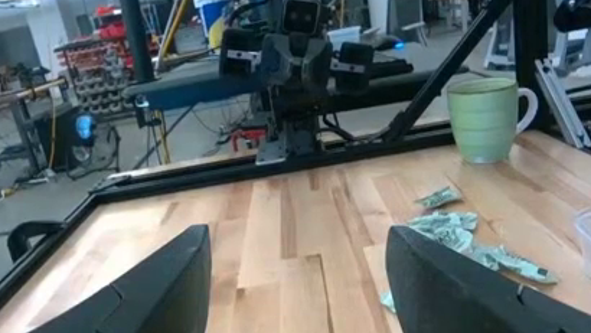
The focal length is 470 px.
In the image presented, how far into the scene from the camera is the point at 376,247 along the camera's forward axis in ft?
1.462

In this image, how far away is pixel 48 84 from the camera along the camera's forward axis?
3.618m

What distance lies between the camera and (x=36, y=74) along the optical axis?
375.5 cm

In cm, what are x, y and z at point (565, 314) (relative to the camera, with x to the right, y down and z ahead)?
(3.8, 2.1, 6.8)

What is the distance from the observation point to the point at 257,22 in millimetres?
597

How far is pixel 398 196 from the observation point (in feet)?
1.742

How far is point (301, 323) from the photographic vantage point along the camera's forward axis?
14.18 inches

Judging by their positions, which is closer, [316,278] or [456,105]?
[316,278]

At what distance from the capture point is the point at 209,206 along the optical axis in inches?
22.87

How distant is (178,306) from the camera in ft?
0.248

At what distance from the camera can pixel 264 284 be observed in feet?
1.365

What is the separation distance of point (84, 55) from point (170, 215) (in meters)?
3.486

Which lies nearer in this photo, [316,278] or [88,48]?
[316,278]

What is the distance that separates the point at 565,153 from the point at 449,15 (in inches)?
133.24

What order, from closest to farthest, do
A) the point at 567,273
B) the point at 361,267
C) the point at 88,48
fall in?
the point at 567,273
the point at 361,267
the point at 88,48

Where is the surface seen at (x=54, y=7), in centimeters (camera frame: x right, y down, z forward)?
(-203.6, -133.6, 375.3)

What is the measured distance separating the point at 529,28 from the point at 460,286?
685mm

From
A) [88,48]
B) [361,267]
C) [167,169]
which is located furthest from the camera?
[88,48]

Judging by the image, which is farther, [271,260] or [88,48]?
[88,48]

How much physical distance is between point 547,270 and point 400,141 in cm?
30.4

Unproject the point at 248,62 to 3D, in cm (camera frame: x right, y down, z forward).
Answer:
(-6.5, -14.2, 63.6)

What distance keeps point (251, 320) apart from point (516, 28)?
21.59 inches

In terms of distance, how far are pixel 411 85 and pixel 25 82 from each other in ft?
12.724
